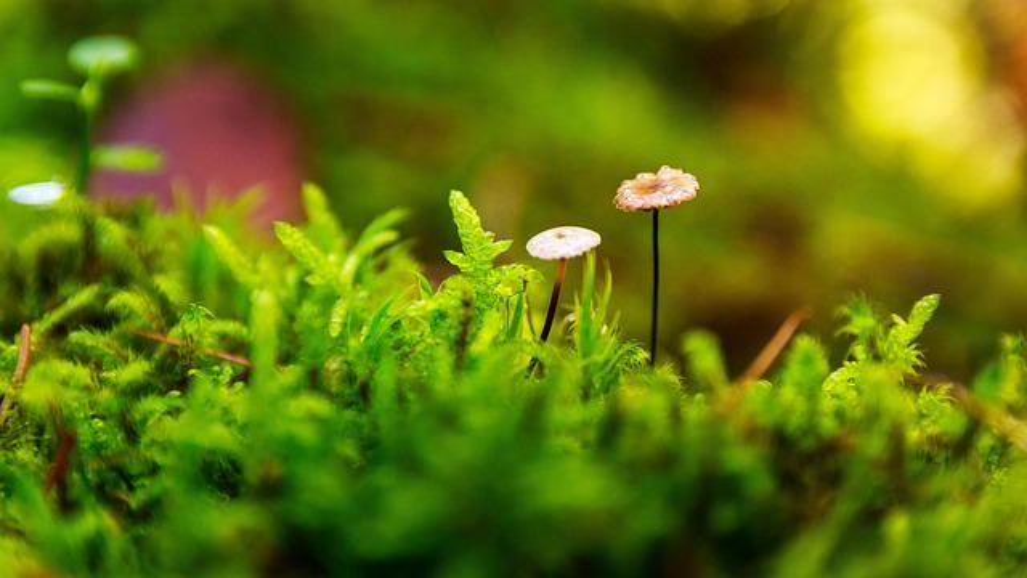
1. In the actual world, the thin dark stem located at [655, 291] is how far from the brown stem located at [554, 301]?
1.2 cm.
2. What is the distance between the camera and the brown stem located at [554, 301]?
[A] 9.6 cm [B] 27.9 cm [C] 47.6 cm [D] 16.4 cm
D
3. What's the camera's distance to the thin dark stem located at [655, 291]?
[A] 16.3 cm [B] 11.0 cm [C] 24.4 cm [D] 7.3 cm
A
